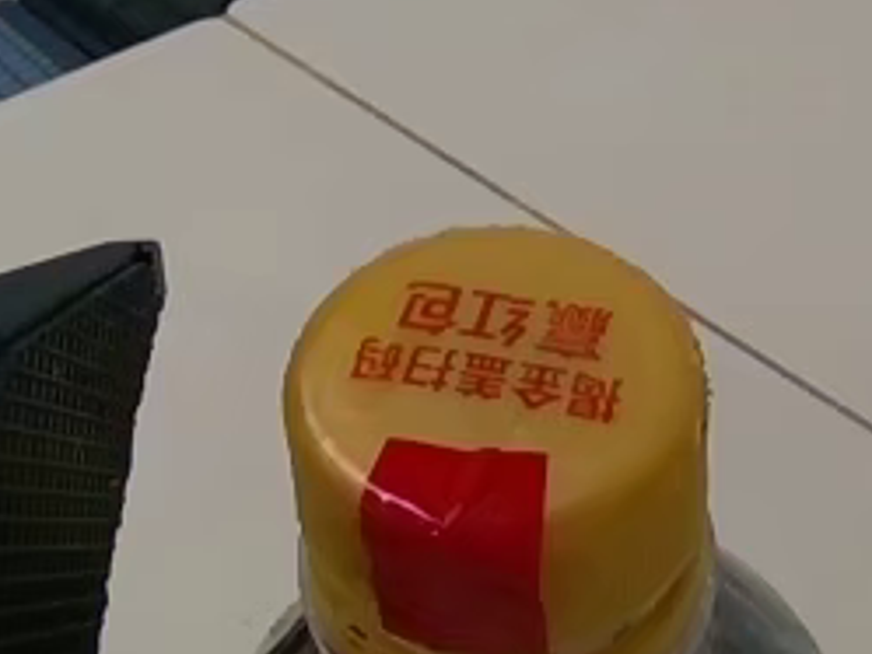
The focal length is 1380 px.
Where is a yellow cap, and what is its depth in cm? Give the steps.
Position in the image: (495, 389)
Opposite edges: (301, 489), (707, 479)
Size in the image = √((707 − 301)² + (489 − 479)²) = 406 px
Real size ≈ 2.6 cm
Distance from the camera = focal length × real size / size in the image = 1380 × 2.6 / 406 = 8.8 cm
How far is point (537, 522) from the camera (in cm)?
8.2
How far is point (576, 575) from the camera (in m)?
0.084
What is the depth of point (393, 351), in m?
0.093
